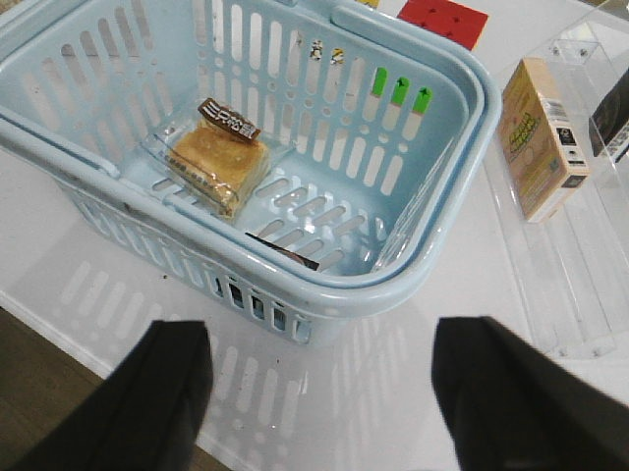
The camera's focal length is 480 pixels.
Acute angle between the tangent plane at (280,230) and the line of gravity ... 85 degrees
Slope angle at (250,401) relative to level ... 0 degrees
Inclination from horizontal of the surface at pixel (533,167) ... 90 degrees
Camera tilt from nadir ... 31 degrees
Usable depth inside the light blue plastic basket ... 18.1 centimetres
